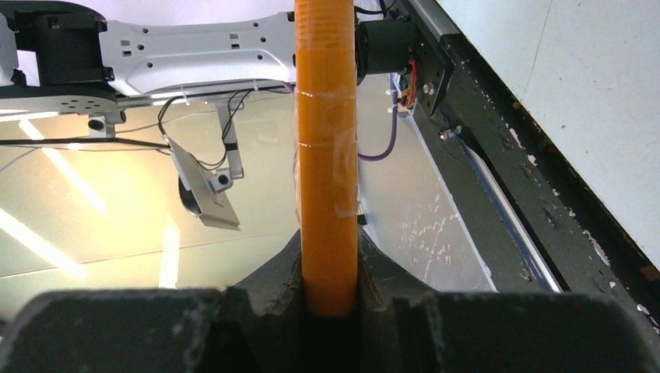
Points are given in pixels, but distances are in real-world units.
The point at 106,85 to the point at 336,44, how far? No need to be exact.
As the crow flies, the point at 106,85 to the point at 336,44 is 0.35 meters.
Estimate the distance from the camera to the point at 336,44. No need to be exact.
Judging by eye, the point at 336,44 is 0.08 meters from the camera.
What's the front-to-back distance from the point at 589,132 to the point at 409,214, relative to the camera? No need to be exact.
The point at 409,214 is farther from the camera than the point at 589,132 by 0.31 meters.
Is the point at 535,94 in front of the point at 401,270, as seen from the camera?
No.
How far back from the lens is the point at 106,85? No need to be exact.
In this image, the depth of the point at 106,85 is roughly 0.34 meters.
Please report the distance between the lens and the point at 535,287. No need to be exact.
The distance between the lens and the point at 535,287 is 0.26 meters.
